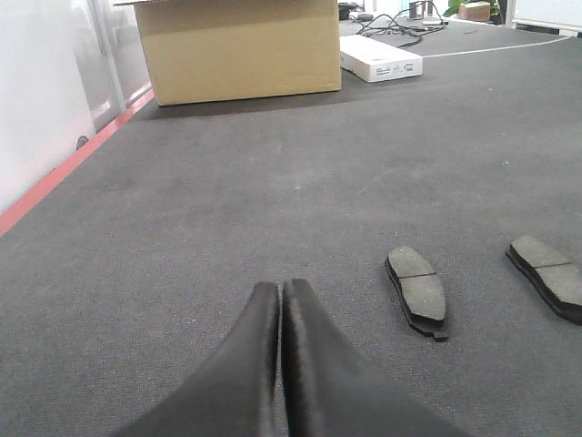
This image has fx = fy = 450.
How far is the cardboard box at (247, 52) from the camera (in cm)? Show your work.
True size ≈ 44.9 cm
Opposite edges: (145, 52), (338, 52)
Apparent size = 338 − 145 = 193 px
Distance from the camera = focal length × true size ÷ apparent size = 450 × 44.9 ÷ 193 = 104.7 cm
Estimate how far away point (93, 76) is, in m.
1.001
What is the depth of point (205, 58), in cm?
105.3
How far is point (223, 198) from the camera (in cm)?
58.8
